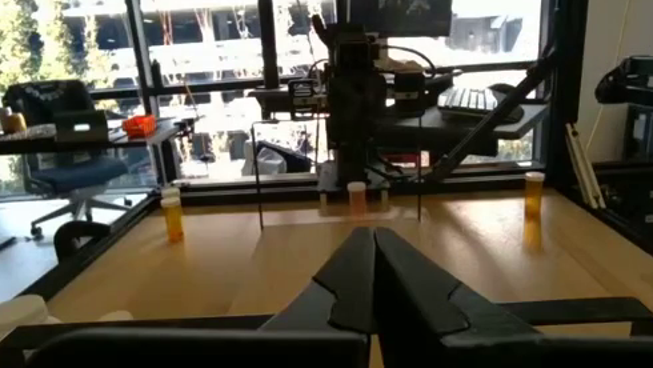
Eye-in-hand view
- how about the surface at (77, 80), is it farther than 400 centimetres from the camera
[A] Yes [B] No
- B
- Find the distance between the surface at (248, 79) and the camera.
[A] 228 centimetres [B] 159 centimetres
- A
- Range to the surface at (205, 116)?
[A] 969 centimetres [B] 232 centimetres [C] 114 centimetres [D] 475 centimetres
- B
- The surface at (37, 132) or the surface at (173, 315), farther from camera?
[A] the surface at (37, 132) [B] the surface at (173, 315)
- A
